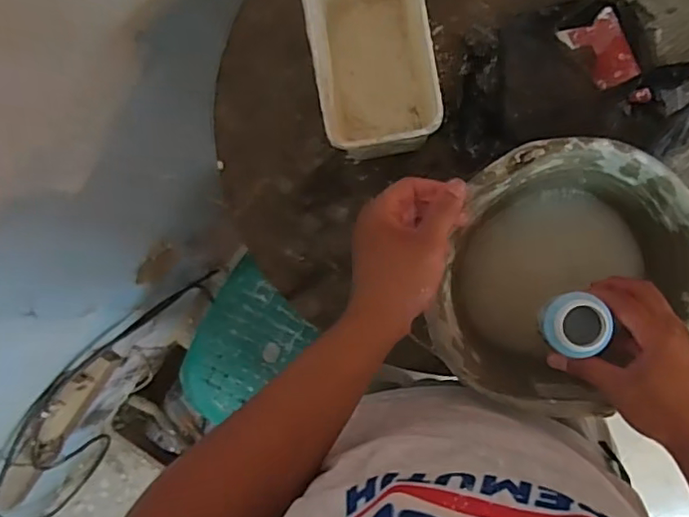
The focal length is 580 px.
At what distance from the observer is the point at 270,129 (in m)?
0.674

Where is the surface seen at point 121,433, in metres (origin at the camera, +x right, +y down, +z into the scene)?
(-0.566, 0.454, 1.520)

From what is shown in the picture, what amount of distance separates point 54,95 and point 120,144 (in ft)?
0.482

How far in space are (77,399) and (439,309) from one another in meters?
0.801

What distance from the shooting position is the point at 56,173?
69.1 cm

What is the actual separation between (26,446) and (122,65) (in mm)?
712

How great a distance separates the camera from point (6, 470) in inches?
40.91

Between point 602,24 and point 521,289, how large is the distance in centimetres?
29.2

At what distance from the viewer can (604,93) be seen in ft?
1.871

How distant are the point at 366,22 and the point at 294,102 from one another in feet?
0.392

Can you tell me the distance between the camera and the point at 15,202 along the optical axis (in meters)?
0.664

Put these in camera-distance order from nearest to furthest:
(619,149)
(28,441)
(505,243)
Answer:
1. (619,149)
2. (505,243)
3. (28,441)

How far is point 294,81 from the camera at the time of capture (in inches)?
27.06

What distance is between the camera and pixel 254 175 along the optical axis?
2.238 ft

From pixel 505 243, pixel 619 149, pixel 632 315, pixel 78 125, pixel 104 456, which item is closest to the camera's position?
pixel 632 315

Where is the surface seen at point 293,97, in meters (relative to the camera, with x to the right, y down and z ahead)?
(-0.055, -0.184, 0.685)

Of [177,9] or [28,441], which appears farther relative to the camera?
[28,441]

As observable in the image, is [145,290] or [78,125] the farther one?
[145,290]

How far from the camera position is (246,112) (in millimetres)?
672

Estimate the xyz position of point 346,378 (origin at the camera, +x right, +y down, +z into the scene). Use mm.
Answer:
(3, 84, 397)

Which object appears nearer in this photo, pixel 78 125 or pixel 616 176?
pixel 616 176

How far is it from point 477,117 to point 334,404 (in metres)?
0.381

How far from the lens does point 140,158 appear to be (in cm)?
82.5
